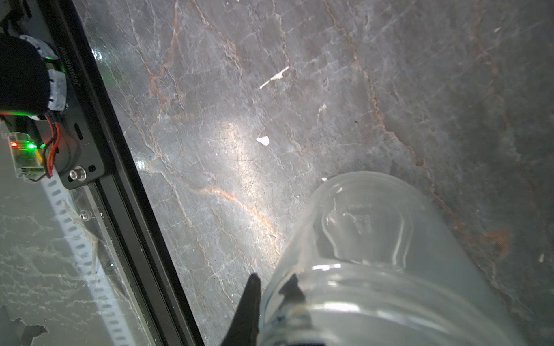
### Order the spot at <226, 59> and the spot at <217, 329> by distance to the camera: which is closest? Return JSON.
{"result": "spot at <226, 59>"}

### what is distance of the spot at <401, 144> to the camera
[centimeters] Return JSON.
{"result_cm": 13.3}

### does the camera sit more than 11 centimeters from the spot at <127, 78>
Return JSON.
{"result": true}

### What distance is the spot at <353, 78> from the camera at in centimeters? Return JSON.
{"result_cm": 13.3}

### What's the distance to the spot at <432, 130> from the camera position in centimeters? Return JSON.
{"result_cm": 12.7}

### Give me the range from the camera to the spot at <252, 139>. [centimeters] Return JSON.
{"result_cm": 16.0}

